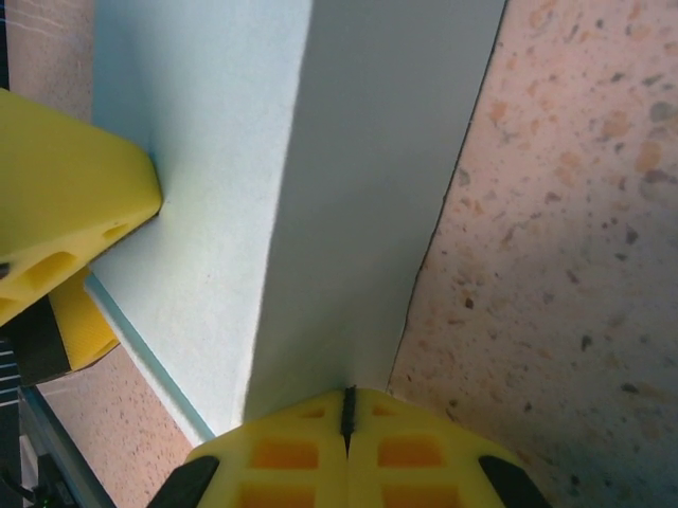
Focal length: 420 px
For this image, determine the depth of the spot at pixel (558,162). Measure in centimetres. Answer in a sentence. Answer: From the lens, the spot at pixel (558,162) is about 7.1 cm away.
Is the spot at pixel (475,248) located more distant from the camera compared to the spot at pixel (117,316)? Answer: no
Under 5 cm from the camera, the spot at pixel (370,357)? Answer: no
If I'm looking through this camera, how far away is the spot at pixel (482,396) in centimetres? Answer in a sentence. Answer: The range from the camera to the spot at pixel (482,396) is 8.3 cm.
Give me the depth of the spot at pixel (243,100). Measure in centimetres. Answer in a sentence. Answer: Seen from the camera, the spot at pixel (243,100) lies at a depth of 6.6 cm.
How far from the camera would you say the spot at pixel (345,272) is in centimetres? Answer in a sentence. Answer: The camera is separated from the spot at pixel (345,272) by 7.5 cm.
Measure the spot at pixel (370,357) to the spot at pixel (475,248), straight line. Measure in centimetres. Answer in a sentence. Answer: Measured point to point, the spot at pixel (370,357) and the spot at pixel (475,248) are 3.2 cm apart.
